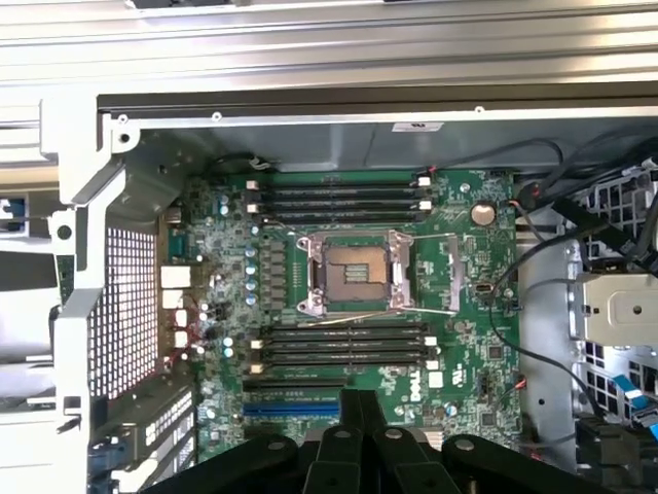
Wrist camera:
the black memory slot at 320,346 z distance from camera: 35.6 centimetres
